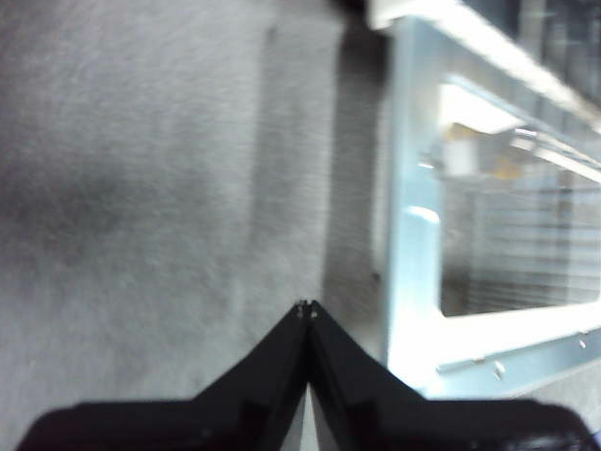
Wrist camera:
If I'm looking through this camera, how far away is pixel (14, 91), in cm? Reply in plain English. I'd estimate 12 cm.
what depth is pixel (209, 265) at
(Unit: cm) Reply in plain English. Around 16 cm.
Range to pixel (161, 103), in cm? Reply in plain English. Estimated at 15 cm.
Which one's further back, pixel (283, 296) or pixel (508, 383)? Reply in plain English. Pixel (508, 383) is further away.
Checking: how far is pixel (386, 348) from my camera right now, in cm? Reply in plain English. 16 cm, roughly.
